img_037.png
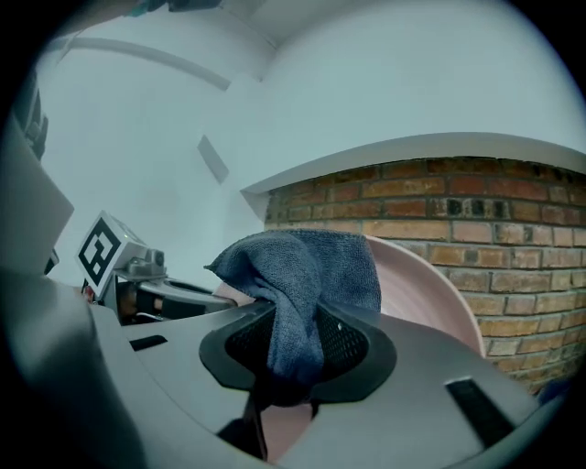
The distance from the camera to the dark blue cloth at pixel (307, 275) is 4.0 inches.
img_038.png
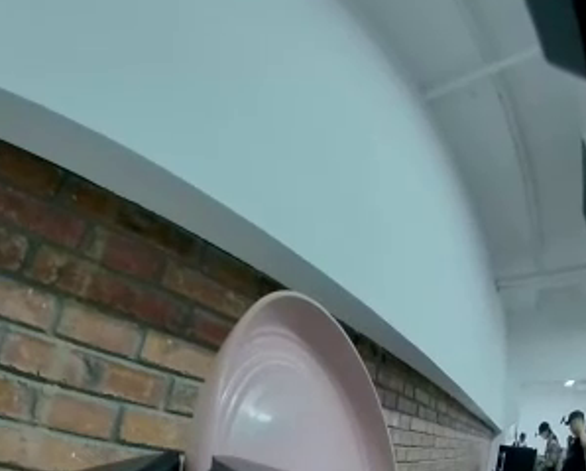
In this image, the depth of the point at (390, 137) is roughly 33.5 inches.
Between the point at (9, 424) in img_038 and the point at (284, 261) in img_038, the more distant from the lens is the point at (284, 261) in img_038.
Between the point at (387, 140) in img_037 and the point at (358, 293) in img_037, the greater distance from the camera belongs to the point at (387, 140) in img_037.
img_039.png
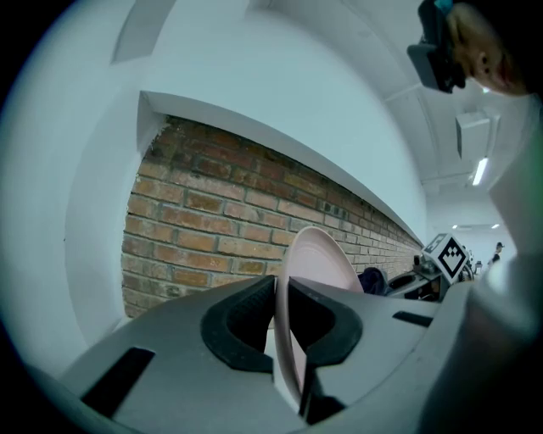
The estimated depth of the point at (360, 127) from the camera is 17.8 inches.
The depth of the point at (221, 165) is 15.2 inches.
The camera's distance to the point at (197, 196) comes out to 14.0 inches.
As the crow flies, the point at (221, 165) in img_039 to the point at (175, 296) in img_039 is 17.5 inches.
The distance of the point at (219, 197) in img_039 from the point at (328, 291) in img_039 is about 15.2 inches.
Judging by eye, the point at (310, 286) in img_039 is 3.3 inches from the camera.
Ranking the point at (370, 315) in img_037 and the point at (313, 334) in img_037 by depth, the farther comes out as the point at (313, 334) in img_037.
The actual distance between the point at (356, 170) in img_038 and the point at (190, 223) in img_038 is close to 14.6 inches.
